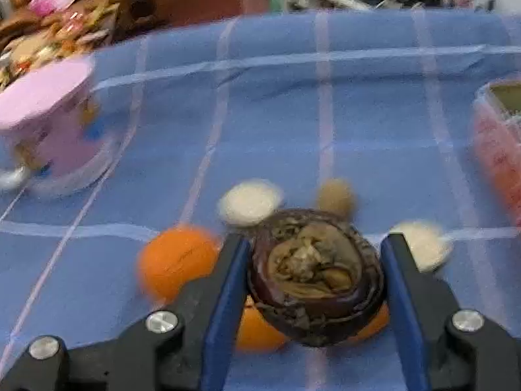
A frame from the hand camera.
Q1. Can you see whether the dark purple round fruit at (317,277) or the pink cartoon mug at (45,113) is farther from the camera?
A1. pink cartoon mug

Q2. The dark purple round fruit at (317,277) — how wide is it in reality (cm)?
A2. 3.9

